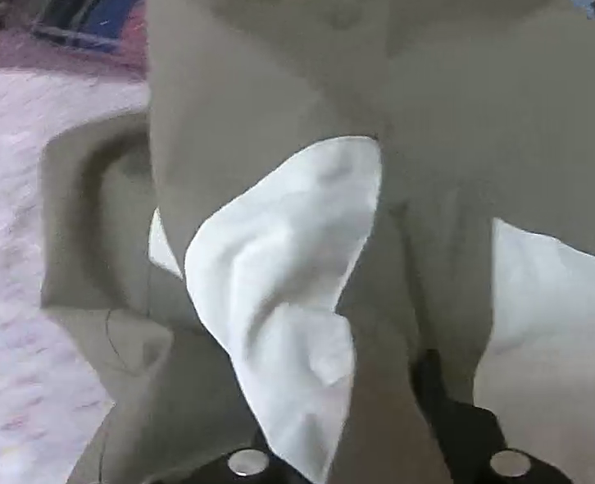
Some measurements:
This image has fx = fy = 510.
Give the depth of the spot at pixel column 17, row 248 relative to the camera.
A) 346 mm B) 141 mm C) 542 mm D) 221 mm
D)
Depth of the spot at pixel column 38, row 6 minus depth of the spot at pixel column 76, row 355?
A) 472 mm B) 796 mm
B)
From the camera's point of view, is the spot at pixel column 124, row 60 more than 660 mm away?
A) No B) Yes
B)
Could you estimate how far the spot at pixel column 37, row 376 is from the camera?
A) 89 mm B) 177 mm
B)
Order the spot at pixel column 208, row 155 and the spot at pixel column 81, row 61 by distance to the camera: which is closest?
A) the spot at pixel column 81, row 61 B) the spot at pixel column 208, row 155
B)
Work out how far the spot at pixel column 208, row 155 is from the spot at pixel column 17, row 248.
A) 95 mm B) 148 mm
B)
